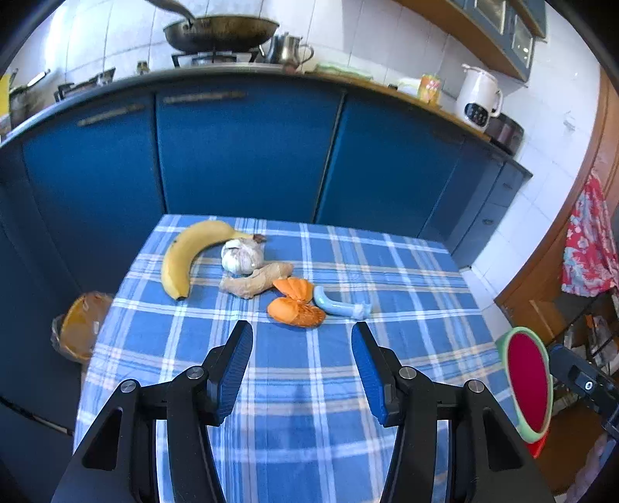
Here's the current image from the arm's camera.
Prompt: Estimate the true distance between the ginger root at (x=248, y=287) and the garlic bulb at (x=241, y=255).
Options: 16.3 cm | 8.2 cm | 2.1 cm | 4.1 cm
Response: 4.1 cm

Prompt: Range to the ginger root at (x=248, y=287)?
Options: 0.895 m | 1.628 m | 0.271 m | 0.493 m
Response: 0.271 m

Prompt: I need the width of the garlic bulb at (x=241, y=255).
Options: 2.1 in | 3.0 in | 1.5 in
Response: 2.1 in

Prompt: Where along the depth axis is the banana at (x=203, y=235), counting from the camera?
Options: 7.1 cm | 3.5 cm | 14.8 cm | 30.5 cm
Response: 30.5 cm

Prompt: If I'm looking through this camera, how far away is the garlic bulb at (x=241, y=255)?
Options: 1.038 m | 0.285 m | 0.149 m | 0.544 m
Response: 0.285 m

